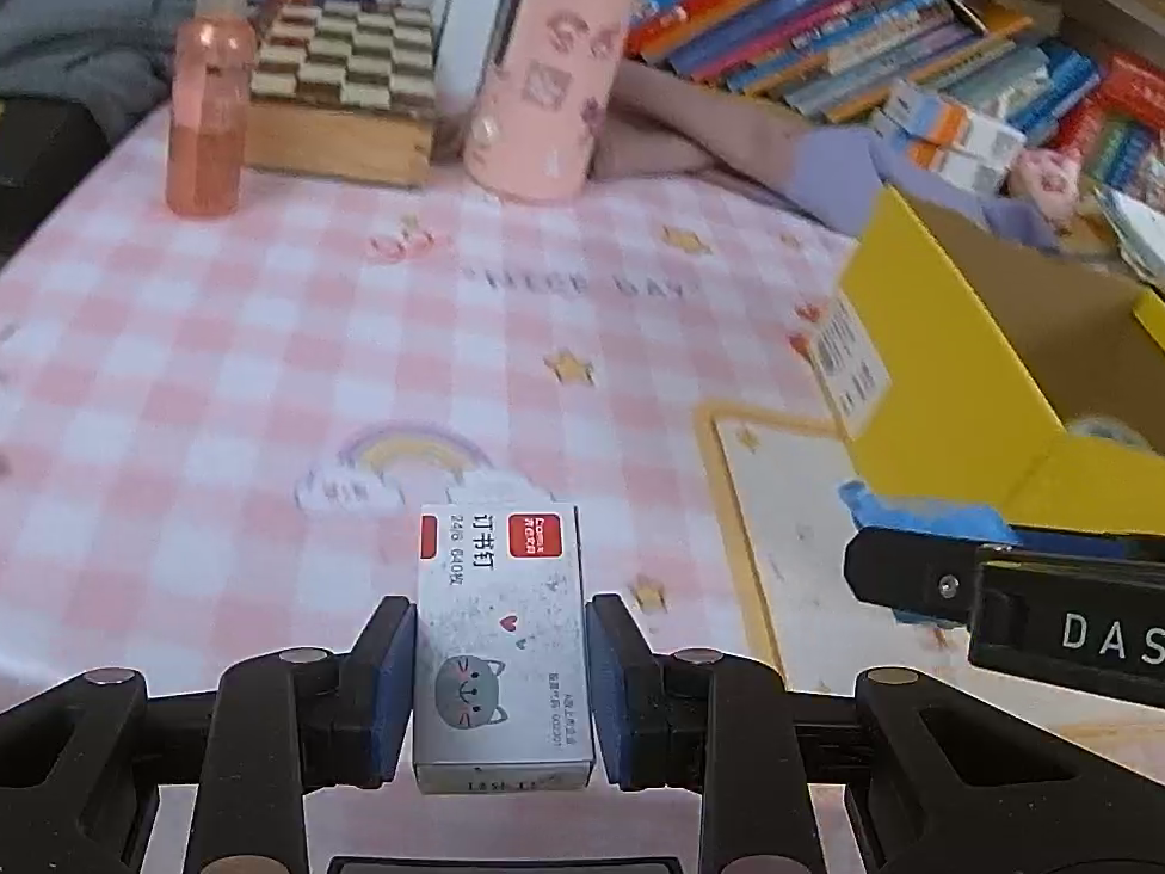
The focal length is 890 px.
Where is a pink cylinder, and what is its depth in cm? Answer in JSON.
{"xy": [568, 0], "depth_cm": 51.3}
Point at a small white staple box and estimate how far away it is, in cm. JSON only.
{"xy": [503, 712], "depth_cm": 13.1}
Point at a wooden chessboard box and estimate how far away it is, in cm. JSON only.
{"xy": [343, 103], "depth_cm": 53.7}
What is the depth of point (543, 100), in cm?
55.3
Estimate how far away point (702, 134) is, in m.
0.697
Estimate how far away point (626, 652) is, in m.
0.114
